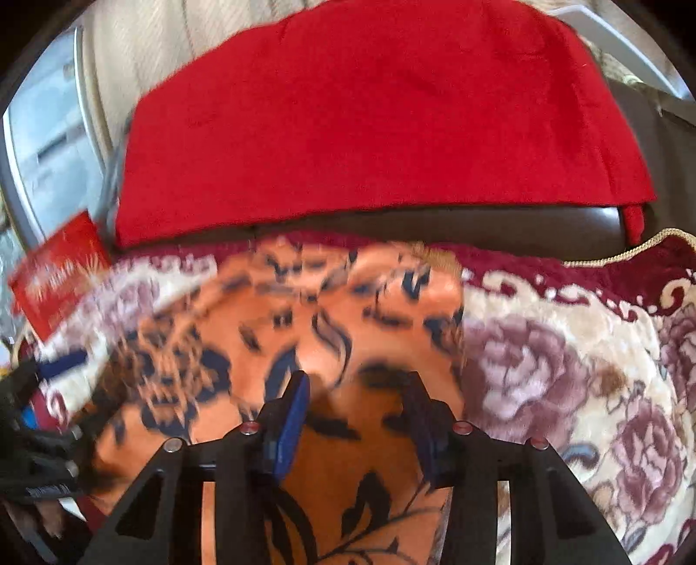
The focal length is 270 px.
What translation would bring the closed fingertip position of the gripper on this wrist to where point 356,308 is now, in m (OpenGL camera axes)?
(0.002, 0.034, -0.022)

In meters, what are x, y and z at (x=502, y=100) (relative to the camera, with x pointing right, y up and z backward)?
(0.200, 0.268, -0.234)

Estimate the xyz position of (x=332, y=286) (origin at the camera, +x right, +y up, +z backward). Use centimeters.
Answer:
(-1.2, 1.1, -17.1)

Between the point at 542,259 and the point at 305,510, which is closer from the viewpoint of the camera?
the point at 305,510

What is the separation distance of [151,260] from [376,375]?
0.558 meters

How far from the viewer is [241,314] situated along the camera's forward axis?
0.523ft

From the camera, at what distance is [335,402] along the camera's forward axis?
11.4 centimetres

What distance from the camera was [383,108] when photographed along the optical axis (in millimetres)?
300

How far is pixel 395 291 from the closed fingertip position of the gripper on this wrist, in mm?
58

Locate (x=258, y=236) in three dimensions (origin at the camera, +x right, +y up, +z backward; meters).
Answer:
(-0.157, 0.113, -0.424)

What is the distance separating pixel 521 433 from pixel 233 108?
63.6 cm

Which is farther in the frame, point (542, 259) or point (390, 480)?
point (542, 259)

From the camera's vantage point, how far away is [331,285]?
0.565ft

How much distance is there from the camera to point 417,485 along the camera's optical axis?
3.52 inches

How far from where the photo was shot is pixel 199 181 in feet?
1.421

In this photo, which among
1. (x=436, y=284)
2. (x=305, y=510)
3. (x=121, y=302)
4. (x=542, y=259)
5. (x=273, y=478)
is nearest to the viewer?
(x=273, y=478)

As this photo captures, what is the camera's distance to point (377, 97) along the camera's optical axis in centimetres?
29.8

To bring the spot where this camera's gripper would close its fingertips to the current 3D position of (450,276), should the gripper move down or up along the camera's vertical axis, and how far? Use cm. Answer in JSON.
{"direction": "up", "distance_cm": 5.4}

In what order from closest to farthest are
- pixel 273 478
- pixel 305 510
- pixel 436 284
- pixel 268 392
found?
1. pixel 273 478
2. pixel 305 510
3. pixel 268 392
4. pixel 436 284

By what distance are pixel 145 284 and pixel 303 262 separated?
393 millimetres

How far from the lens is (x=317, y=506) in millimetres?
87

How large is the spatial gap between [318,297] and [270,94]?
43.3cm

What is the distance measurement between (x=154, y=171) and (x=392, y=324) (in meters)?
0.702

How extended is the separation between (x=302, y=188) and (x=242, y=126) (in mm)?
200

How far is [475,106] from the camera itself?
253 mm

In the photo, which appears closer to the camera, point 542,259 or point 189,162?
point 542,259

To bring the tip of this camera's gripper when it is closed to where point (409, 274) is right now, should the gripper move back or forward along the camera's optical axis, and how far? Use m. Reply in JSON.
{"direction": "forward", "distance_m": 0.037}
